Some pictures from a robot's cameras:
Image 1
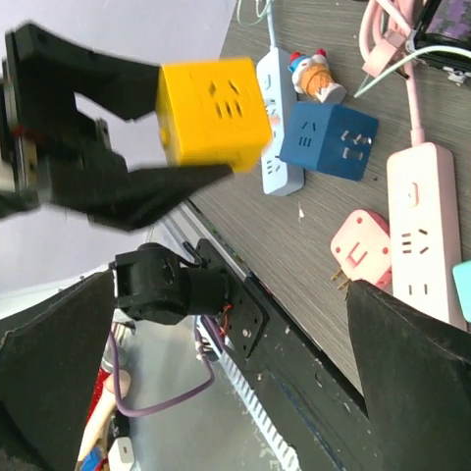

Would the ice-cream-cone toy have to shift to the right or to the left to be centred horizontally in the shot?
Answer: Left.
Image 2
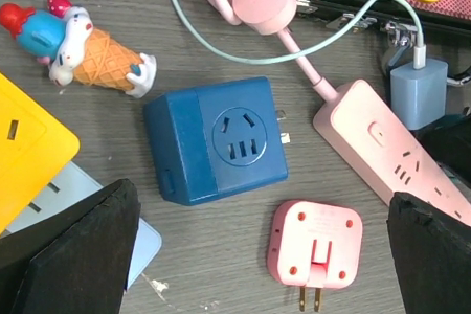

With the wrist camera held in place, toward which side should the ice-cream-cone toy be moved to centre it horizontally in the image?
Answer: Right.
